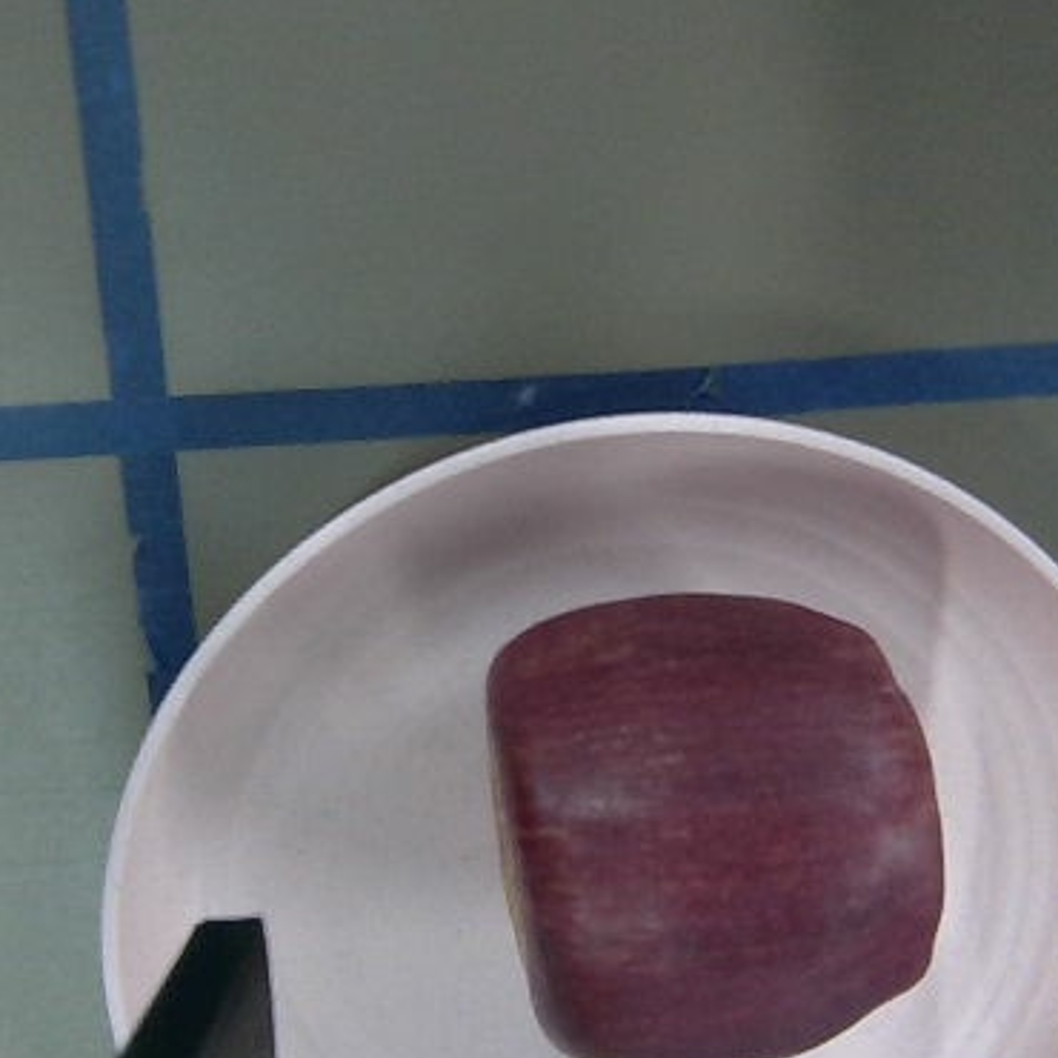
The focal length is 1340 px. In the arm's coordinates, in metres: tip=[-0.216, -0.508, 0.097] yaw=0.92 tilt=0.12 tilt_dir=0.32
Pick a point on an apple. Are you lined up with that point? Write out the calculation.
Apple: pixel (713, 830)
Going straight down, the gripper lands at: (641, 863)
Offset right in the picture ≈ 0.010 m
Offset up in the picture ≈ 0.004 m
Picture right, in the arm's axes = (cos(yaw), sin(yaw)) = (cos(0.92), sin(0.92)) = (0.606, 0.796)
Picture up, in the arm's axes = (-sin(yaw), cos(yaw)) = (-0.796, 0.606)
Move = offset right * picture right + offset up * picture up = 0.010 * (0.606, 0.796) + 0.004 * (-0.796, 0.606) = (0.003, 0.010) m
Target = tip + move = (-0.216, -0.508) + (0.003, 0.010) = (-0.213, -0.498) m
Distance to move = sqrt(0.003^2 + 0.010^2) = 0.010 m
Lined up (within 0.02 m)? 0.010 < 0.02, so yes
